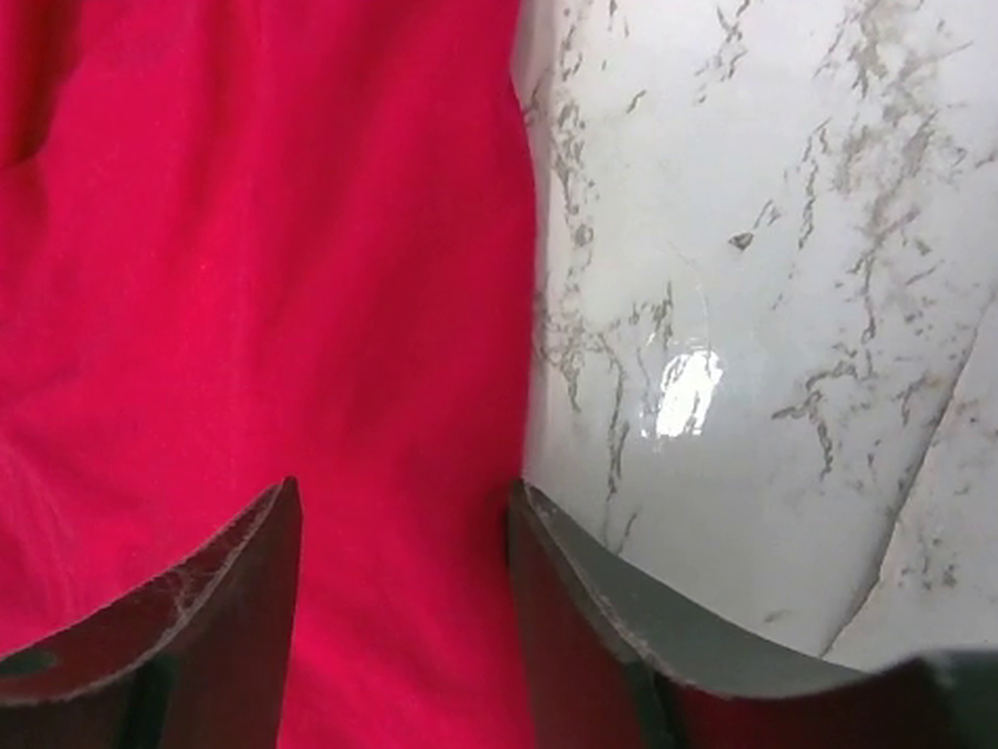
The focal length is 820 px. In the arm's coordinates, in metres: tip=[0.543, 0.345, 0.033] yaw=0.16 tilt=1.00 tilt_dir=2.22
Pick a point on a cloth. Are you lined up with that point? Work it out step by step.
Cloth: pixel (219, 135)
Where the gripper would land if lowered vertically: (428, 498)
Error right in the image ≈ -0.055 m
Error up in the image ≈ 0.077 m
Image right, in the arm's axes = (cos(yaw), sin(yaw)) = (cos(0.16), sin(0.16)) = (0.987, 0.159)
Image up, in the arm's axes = (-sin(yaw), cos(yaw)) = (-0.159, 0.987)
Move = error right × image right + error up × image up = -0.055 × (0.987, 0.159) + 0.077 × (-0.159, 0.987) = (-0.067, 0.067) m
Target = tip + move = (0.543, 0.345) + (-0.067, 0.067) = (0.476, 0.412) m
Length of the move = √((-0.067)² + 0.067²) = 0.095 m
Lined up (within 0.02 m)? 0.095 ≥ 0.02, so no
